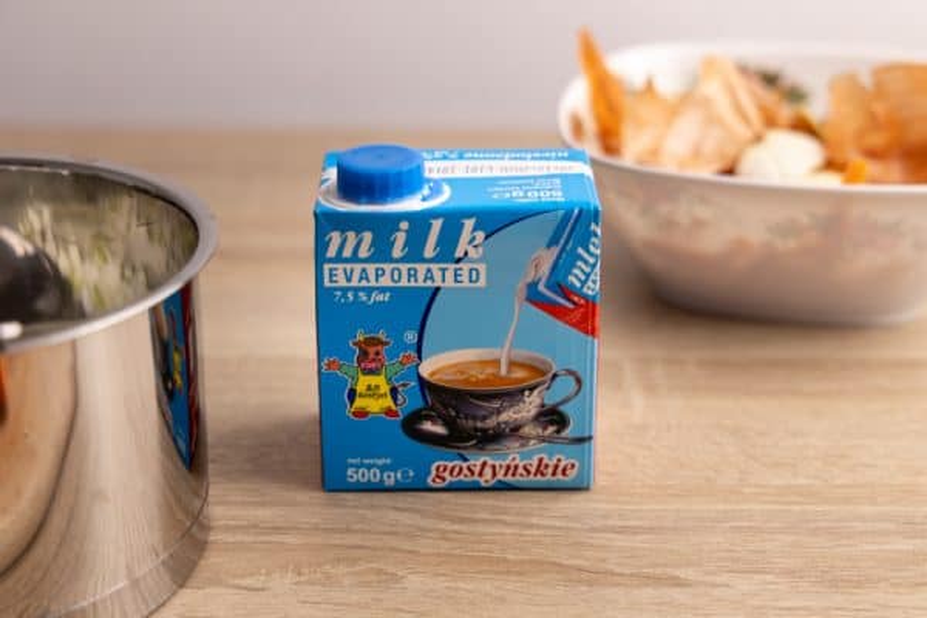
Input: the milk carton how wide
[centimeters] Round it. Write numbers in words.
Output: nine centimetres
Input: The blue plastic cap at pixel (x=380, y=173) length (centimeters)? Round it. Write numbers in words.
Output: three centimetres
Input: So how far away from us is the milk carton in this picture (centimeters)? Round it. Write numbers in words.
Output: sixty-nine centimetres
